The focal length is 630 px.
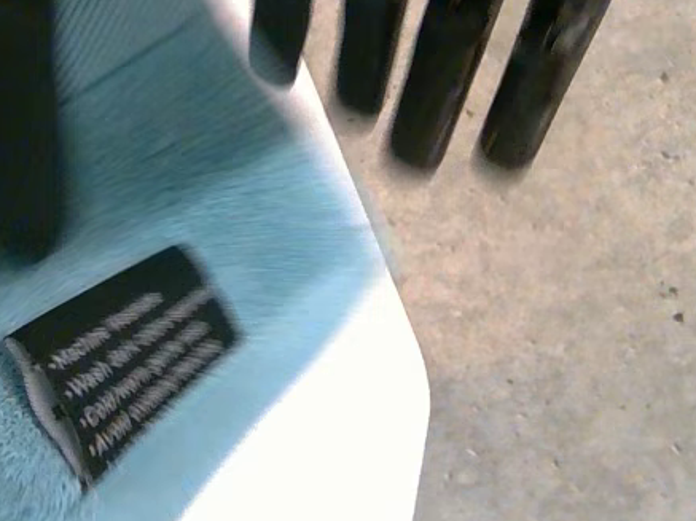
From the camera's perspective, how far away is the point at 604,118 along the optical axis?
1.638ft

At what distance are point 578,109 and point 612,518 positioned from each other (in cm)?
37.2

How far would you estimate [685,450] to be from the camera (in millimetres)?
569

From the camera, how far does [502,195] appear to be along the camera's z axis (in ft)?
1.76

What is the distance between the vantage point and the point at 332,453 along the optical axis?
362mm

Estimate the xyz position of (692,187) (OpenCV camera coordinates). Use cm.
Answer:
(25.7, -5.6, 49.9)

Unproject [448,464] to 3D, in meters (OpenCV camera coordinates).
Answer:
(0.096, 0.198, 0.629)

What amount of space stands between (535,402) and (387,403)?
0.18 metres

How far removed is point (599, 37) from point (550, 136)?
0.08 metres

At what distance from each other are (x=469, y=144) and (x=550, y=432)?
0.892 feet

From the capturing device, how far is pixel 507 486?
62.0 centimetres

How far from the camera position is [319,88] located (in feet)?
1.76

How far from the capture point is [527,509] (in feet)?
2.04

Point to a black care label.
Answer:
(125,357)

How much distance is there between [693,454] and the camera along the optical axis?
0.57 metres
